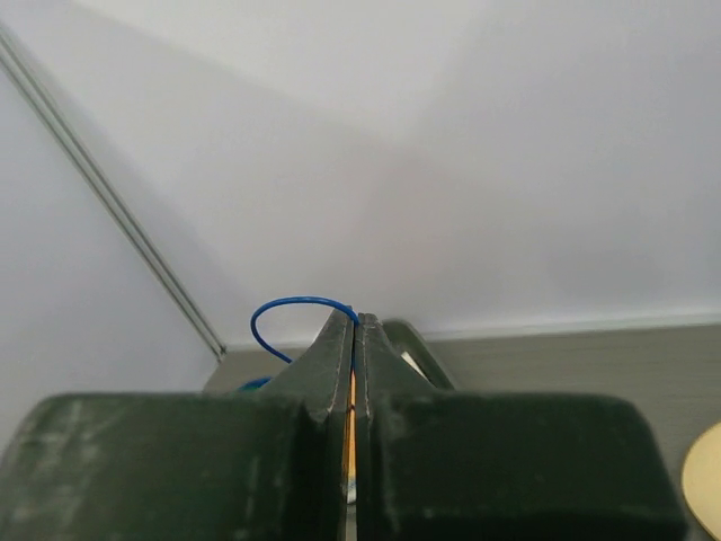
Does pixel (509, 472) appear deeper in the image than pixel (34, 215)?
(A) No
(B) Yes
A

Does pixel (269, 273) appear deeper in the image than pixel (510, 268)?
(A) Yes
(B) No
A

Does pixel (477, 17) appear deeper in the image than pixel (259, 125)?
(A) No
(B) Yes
A

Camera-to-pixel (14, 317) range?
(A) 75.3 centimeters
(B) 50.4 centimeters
A

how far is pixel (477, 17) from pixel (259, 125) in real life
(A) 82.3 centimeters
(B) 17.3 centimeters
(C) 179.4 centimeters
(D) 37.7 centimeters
D

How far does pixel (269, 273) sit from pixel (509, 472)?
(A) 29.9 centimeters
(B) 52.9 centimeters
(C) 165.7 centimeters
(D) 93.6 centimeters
D

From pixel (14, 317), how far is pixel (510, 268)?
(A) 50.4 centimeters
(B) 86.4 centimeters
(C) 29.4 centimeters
B

